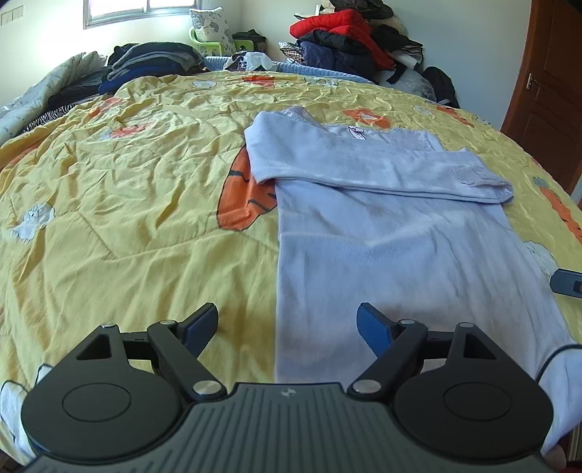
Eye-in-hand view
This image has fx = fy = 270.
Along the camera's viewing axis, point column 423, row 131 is 41 centimeters out.
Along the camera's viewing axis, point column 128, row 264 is 18 centimeters out.
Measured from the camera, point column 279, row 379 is 14 centimeters away.
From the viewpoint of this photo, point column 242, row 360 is 15 centimeters away.
